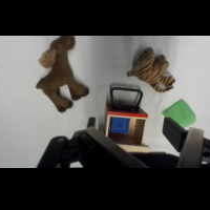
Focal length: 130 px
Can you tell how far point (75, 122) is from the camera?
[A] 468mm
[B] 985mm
[A] 468mm
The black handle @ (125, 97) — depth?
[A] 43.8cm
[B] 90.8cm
[A] 43.8cm
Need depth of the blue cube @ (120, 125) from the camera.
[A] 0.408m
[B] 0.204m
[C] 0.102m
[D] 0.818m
[A] 0.408m
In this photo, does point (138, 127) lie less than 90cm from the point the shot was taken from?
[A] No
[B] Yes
[B] Yes
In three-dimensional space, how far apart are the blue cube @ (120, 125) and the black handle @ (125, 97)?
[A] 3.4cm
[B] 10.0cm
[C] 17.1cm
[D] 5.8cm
[B] 10.0cm
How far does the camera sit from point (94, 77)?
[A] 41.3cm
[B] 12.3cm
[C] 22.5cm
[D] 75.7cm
[A] 41.3cm
